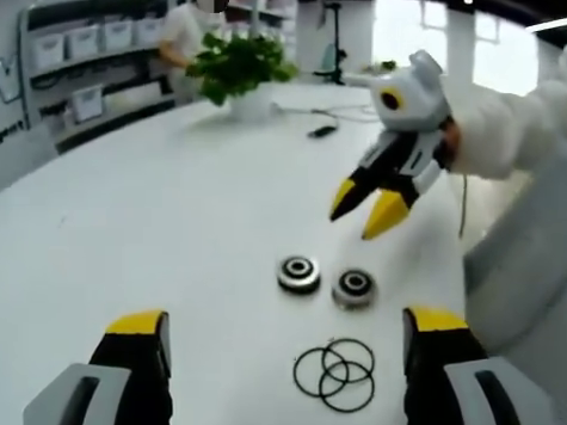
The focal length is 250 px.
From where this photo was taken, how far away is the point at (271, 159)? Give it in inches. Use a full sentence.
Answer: Along the camera's viewing axis, the point at (271, 159) is 20.1 in out.
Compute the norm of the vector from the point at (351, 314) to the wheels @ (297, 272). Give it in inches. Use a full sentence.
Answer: The 3D distance between the point at (351, 314) and the wheels @ (297, 272) comes to 2.6 in.
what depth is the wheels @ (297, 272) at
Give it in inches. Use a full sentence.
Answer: The camera sees the wheels @ (297, 272) at a depth of 9.3 in.
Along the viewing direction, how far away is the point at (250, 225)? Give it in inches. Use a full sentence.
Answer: The camera is separated from the point at (250, 225) by 13.1 in.
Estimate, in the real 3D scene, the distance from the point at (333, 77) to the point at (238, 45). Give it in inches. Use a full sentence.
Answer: The point at (333, 77) and the point at (238, 45) sit about 59.9 in from each other.
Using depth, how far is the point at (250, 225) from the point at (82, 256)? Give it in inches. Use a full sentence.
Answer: Going straight from the point at (250, 225) to the point at (82, 256) covers 9.8 in.
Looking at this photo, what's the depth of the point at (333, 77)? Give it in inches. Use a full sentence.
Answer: From where the picture was taken, the point at (333, 77) is about 74.8 in away.
